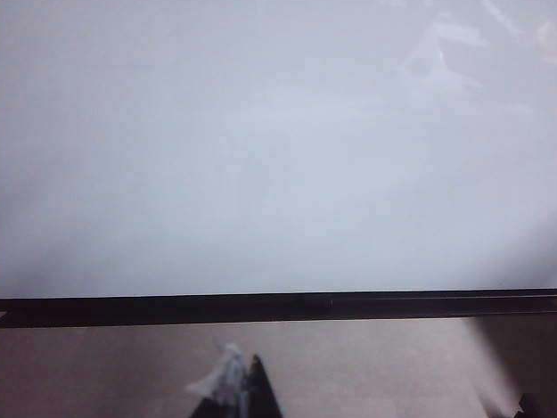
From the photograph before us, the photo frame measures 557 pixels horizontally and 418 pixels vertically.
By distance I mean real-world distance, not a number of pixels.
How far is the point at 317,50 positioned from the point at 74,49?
20.7 cm

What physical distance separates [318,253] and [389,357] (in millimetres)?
145

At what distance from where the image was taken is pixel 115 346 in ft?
1.41

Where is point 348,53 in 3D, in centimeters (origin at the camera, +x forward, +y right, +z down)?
(33.9, 5.8, -13.0)

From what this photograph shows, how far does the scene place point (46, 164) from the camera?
1.296 ft

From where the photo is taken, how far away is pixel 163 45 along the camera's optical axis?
34.7 cm

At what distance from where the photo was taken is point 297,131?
38.1 cm

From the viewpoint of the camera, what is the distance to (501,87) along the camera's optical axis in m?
0.34

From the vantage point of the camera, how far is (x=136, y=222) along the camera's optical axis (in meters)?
0.42

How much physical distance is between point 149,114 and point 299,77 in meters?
0.14

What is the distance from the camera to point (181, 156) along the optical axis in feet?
1.28

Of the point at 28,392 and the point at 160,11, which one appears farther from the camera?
the point at 28,392

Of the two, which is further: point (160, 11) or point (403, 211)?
point (403, 211)

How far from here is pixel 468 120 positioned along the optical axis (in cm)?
35.9

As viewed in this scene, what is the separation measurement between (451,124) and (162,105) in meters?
0.26

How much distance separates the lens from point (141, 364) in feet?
1.36

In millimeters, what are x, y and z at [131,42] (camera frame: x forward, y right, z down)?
(346, -124, -141)

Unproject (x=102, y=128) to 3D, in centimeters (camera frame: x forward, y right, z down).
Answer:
(37.9, -16.2, -7.4)

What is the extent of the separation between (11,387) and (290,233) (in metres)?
0.31

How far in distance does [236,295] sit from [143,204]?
0.15 meters

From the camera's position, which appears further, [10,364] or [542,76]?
[10,364]
